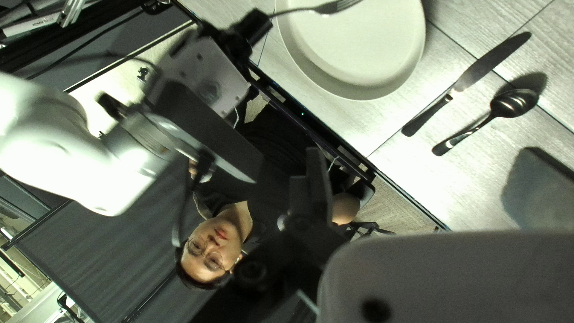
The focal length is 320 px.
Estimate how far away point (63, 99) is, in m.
0.324
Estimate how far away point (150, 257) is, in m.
1.121
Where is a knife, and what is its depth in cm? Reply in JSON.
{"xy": [501, 52], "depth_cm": 39.2}
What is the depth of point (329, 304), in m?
0.072
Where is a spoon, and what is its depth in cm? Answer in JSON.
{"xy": [511, 103], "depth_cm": 40.9}
